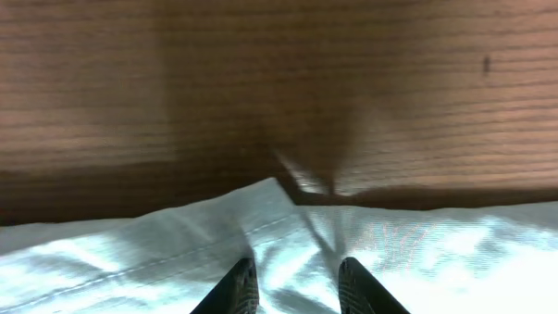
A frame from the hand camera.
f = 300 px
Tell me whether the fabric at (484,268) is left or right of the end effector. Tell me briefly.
I'd say right.

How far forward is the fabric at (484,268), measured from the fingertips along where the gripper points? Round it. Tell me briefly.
About 1 cm along the axis.

